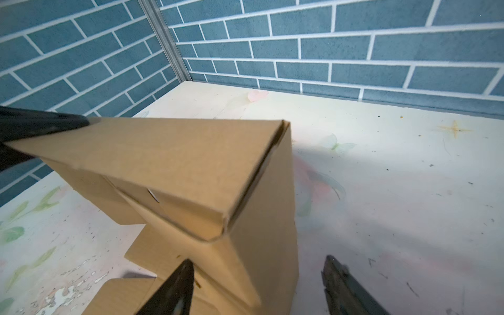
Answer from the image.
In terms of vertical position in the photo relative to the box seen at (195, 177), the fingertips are further down.
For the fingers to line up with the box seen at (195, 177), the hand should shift 0.021 meters left.
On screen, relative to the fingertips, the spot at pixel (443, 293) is lower.
